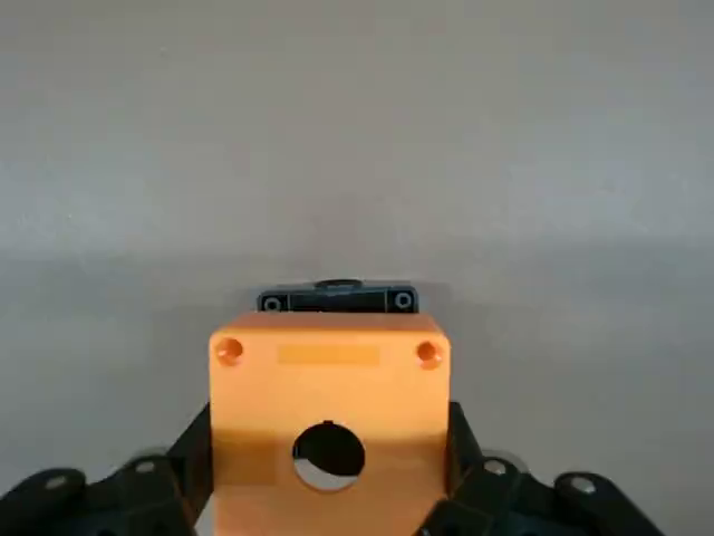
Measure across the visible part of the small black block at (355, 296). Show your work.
True size ≈ 6.8 cm
Opposite edges: (260, 295), (417, 297)
Size in the image = √((417 - 260)² + (297 - 295)²) = 157 px
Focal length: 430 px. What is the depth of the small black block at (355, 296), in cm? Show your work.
Distance = focal length · true size / size in the image = 430 · 6.8 / 157 = 18.6 cm
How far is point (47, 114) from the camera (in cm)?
21.0
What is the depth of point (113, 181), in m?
0.212
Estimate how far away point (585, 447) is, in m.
0.222
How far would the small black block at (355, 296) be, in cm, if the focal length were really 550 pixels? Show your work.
Distance = focal length · true size / size in the image = 550 · 6.8 / 157 = 23.8 cm
